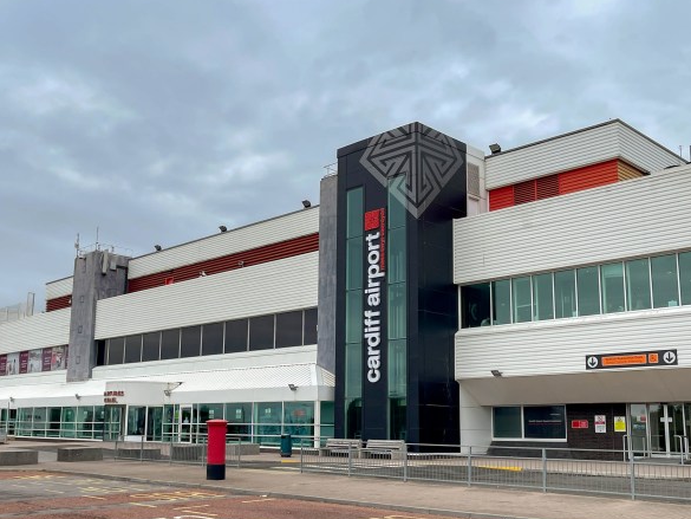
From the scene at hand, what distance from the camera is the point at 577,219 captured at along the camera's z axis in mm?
29050

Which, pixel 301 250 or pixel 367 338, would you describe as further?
pixel 301 250

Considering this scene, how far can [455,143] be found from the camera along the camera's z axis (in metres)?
34.2

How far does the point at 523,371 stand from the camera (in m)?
29.6

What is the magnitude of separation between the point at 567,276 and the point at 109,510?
748 inches

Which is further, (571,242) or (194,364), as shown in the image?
(194,364)

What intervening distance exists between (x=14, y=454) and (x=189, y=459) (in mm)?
6056

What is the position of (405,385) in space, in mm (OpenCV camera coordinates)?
(2316, 4859, 31150)

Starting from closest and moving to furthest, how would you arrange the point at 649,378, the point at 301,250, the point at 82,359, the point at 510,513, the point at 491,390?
the point at 510,513, the point at 649,378, the point at 491,390, the point at 301,250, the point at 82,359

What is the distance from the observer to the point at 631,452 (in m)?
18.0

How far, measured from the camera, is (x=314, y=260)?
1464 inches

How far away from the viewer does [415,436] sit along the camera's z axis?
3032cm

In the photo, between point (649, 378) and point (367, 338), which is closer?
point (649, 378)

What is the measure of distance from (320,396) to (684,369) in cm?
1455

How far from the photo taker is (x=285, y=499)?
18.2 m

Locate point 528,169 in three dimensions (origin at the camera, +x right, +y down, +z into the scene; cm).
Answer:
(763, -374, 3368)

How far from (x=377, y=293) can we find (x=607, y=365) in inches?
376

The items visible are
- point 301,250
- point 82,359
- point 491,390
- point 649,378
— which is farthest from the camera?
point 82,359

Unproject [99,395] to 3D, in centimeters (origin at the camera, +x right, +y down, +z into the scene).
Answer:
(-1444, 798, 4756)

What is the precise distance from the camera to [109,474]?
2375 cm

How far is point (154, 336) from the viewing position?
47.4m

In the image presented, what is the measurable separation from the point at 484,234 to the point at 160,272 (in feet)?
83.9

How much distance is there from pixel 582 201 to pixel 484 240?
175 inches
